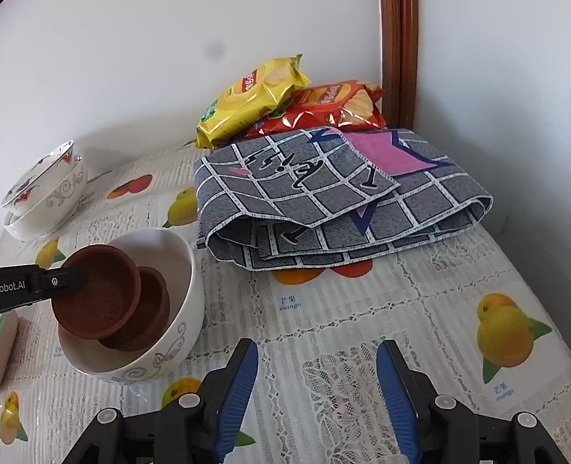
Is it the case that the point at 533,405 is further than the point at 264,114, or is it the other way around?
the point at 264,114

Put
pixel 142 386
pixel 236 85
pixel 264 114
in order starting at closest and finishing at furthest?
pixel 142 386 < pixel 264 114 < pixel 236 85

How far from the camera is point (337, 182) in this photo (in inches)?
10.89

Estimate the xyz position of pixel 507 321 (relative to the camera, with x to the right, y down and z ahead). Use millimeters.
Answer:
(170, 64, 166)

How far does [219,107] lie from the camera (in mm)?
393

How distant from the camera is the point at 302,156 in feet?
0.978

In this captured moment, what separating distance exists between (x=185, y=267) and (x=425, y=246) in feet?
0.658

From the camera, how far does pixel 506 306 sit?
17.6 centimetres

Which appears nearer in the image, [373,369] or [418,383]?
[418,383]

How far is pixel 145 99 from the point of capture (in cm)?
45.2

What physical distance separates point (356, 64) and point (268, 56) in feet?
0.564

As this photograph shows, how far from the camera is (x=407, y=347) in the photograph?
171 millimetres

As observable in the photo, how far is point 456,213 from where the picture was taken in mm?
220

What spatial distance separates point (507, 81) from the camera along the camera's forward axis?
0.262m

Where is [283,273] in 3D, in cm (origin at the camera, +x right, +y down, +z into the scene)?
(-0.1, 3.4, 23.3)

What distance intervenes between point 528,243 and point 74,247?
62.6 centimetres

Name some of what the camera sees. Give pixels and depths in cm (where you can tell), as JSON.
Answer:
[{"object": "white bowl", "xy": [186, 277]}, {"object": "held dish", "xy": [97, 298], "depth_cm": 17.2}]

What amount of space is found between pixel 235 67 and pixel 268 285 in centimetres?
42.3
